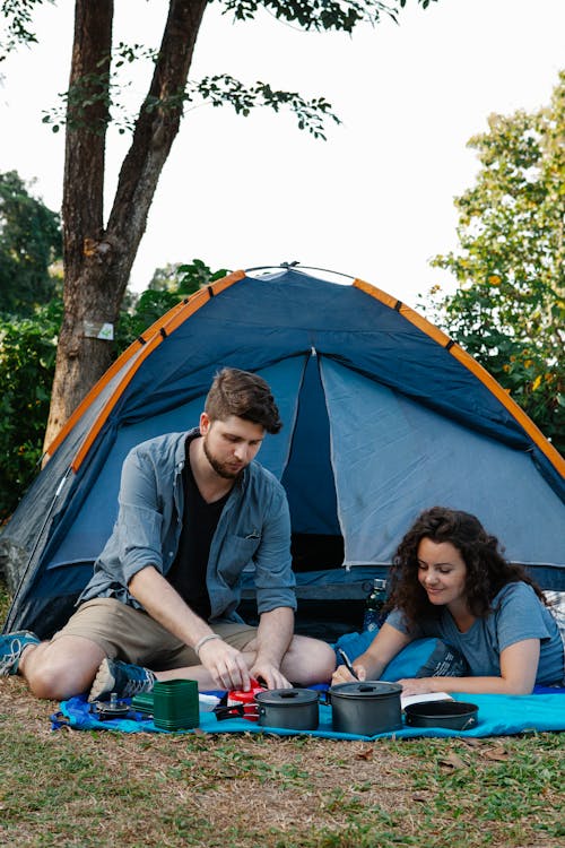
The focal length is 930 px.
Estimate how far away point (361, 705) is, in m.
2.47
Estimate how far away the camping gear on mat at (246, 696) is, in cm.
257.8
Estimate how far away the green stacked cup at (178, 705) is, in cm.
247.1
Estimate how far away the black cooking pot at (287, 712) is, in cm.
246.1
